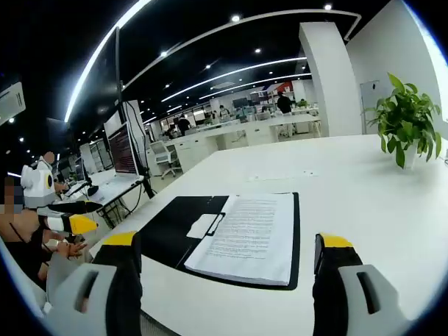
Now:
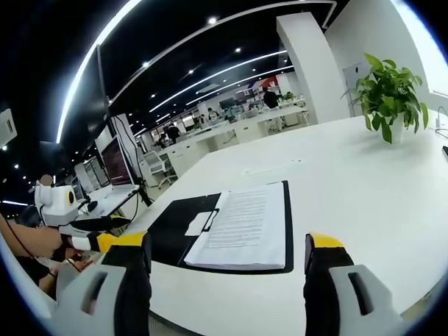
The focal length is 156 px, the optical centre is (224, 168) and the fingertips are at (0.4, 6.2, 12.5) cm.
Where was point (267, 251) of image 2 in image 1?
[272, 266]
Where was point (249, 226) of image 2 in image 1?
[256, 236]
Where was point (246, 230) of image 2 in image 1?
[252, 241]
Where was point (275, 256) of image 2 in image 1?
[280, 273]
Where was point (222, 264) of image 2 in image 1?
[224, 273]
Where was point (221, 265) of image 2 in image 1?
[224, 274]
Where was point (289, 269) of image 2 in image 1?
[293, 287]
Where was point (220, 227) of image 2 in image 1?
[225, 234]
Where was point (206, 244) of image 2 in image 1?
[208, 250]
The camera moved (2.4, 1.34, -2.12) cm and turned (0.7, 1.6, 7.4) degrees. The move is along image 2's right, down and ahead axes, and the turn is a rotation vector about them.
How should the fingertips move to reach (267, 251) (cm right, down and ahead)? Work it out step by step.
Same point in image 1: (272, 266)
Lens distortion: too large to triangulate
Depth ≈ 25.3 cm
Right of the camera ≈ 7.9 cm
Down from the camera ≈ 15.5 cm
From the fingertips = (right, down, depth) - fingertips = (7.9, 15.5, 25.3) - (0.4, 6.2, 12.5) = (7.5, 9.3, 12.8) cm
Would closing now pinch that exact spot? no
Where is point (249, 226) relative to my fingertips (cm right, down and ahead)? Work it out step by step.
Same point in image 1: (256, 236)
Lens distortion: too large to triangulate
Depth ≈ 34.4 cm
Right of the camera ≈ 5.9 cm
Down from the camera ≈ 13.5 cm
From the fingertips = (right, down, depth) - fingertips = (5.9, 13.5, 34.4) - (0.4, 6.2, 12.5) = (5.5, 7.3, 21.9) cm
Would closing now pinch that exact spot? no
